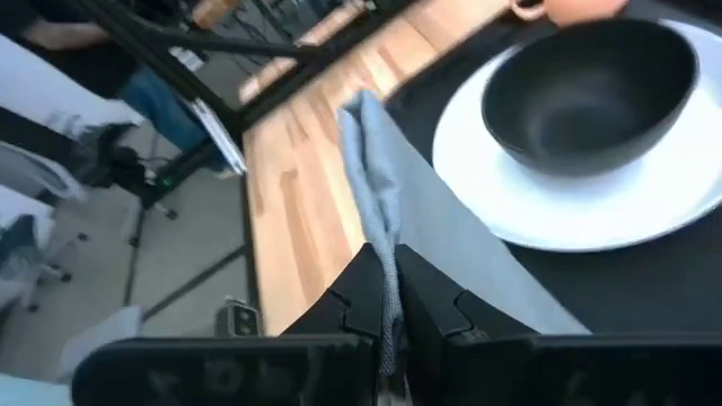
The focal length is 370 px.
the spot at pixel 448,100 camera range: 0.47 m
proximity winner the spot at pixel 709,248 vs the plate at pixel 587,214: the spot at pixel 709,248
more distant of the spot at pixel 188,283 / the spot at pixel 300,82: the spot at pixel 188,283
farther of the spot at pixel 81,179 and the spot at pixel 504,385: the spot at pixel 81,179
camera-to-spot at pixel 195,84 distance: 0.64 m
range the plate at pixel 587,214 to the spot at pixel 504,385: 0.32 m
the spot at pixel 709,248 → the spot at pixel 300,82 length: 0.63 m
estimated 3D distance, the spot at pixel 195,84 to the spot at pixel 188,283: 1.70 m
